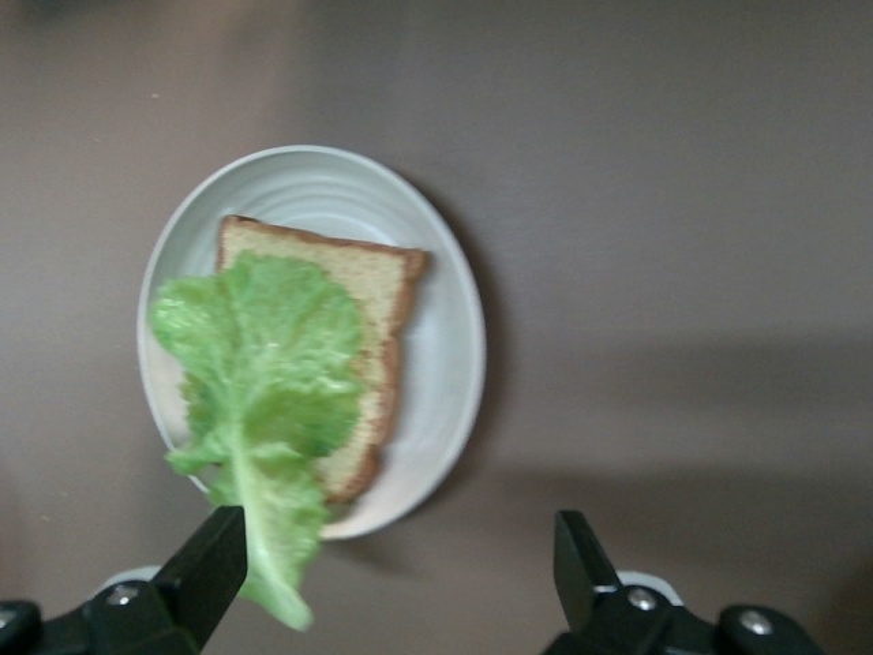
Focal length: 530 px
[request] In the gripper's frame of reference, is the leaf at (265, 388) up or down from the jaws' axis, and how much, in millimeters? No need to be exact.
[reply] Up: 25 mm.
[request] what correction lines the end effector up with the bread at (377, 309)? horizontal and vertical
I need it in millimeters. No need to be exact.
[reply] Left: 18 mm / up: 59 mm.
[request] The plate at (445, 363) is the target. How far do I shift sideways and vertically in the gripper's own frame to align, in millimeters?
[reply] Right: 14 mm / up: 32 mm.
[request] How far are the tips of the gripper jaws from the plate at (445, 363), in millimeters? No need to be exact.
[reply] 104 mm.
